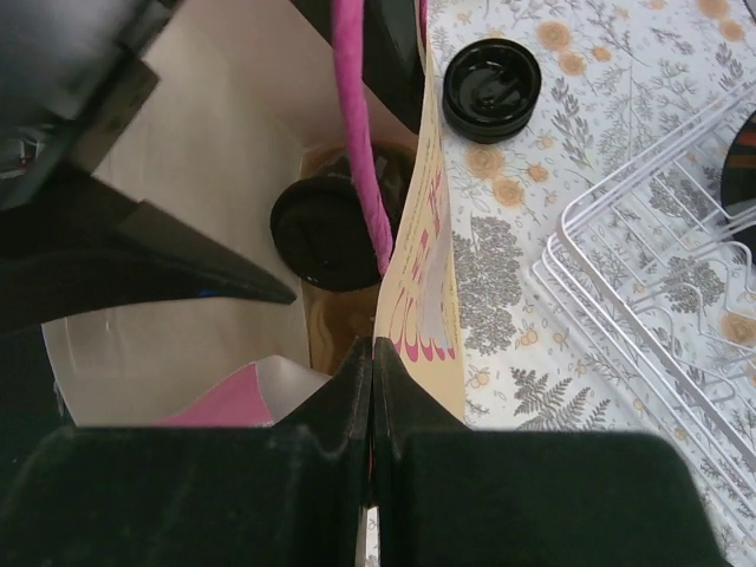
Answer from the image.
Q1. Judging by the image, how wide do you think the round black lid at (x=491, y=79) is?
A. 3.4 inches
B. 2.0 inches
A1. A.

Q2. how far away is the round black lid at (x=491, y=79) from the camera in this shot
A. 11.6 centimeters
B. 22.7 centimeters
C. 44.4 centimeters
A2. C.

